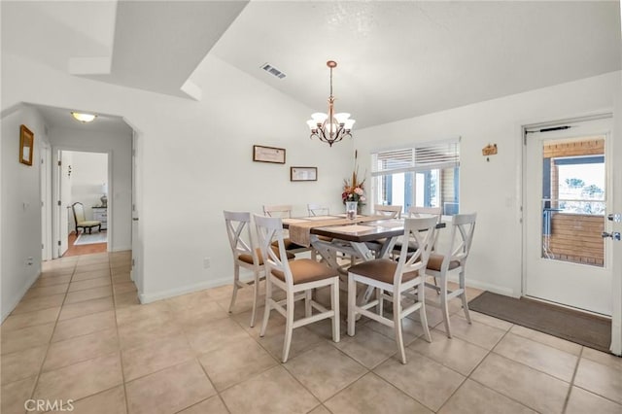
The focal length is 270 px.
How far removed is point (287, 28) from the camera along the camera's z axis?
2701mm

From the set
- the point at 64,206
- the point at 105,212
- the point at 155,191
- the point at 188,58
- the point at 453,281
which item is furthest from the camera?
the point at 105,212

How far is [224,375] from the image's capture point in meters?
1.75

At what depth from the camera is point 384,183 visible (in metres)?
4.66

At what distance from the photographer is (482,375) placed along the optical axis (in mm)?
1738

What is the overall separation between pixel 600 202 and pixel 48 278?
664 centimetres

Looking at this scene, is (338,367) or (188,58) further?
(188,58)

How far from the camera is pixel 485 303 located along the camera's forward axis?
288 centimetres

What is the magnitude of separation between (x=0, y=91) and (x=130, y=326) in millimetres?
2247

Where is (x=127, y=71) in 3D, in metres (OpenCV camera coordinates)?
(-1.67, -1.24, 2.44)

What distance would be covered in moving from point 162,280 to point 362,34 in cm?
337

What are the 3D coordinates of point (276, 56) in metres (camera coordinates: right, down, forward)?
(-0.41, -1.80, 3.20)

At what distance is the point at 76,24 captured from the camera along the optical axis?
226 cm

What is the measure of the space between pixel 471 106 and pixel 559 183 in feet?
4.26

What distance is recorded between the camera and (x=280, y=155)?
398 centimetres

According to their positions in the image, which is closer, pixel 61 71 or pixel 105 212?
pixel 61 71

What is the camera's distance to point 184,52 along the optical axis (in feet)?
7.06

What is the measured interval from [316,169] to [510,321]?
3.14 meters

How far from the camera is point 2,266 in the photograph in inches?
99.3

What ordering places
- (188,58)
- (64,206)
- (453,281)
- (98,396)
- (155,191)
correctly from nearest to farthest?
(98,396)
(188,58)
(155,191)
(453,281)
(64,206)

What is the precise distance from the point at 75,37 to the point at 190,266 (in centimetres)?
245

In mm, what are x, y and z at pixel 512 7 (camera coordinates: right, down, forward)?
(1556, -1541, 2061)

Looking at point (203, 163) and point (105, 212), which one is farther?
point (105, 212)
